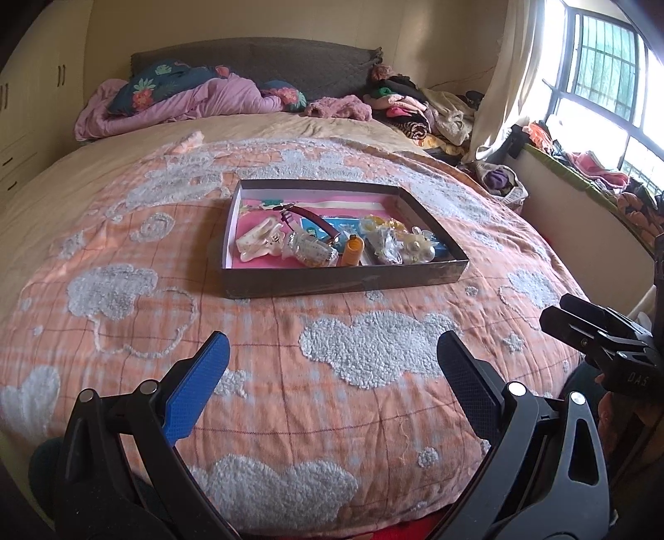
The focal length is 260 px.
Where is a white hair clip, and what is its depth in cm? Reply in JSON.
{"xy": [259, 243], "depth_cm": 28.4}
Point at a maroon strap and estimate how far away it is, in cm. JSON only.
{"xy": [321, 224], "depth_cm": 31.2}
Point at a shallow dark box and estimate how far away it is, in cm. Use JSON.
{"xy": [345, 283], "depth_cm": 27.1}
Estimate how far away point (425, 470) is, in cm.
15.7
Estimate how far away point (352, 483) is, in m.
0.147
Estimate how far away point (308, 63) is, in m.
1.553
